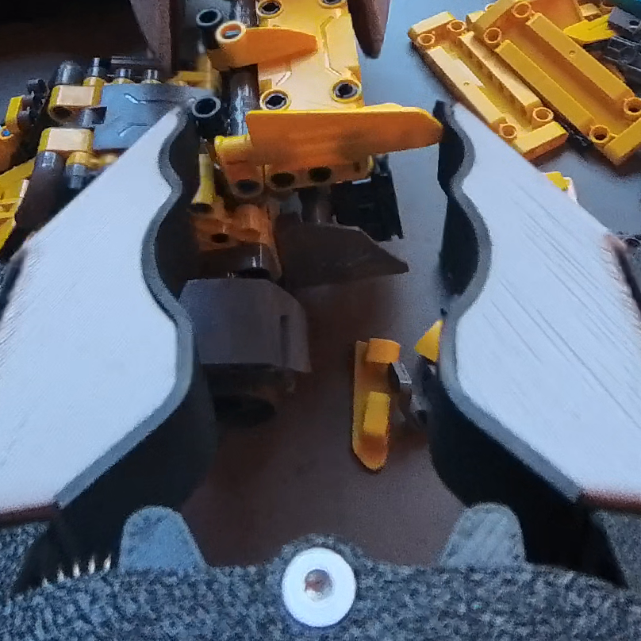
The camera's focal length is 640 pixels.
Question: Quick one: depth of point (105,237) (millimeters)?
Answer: Maybe 95 mm.

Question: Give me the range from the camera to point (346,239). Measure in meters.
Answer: About 0.183 m from the camera.

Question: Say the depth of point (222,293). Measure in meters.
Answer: Depth: 0.169 m.

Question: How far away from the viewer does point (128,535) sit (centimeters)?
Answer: The camera is 6.4 cm from point (128,535).

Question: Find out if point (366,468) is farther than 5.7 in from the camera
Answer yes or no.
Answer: yes

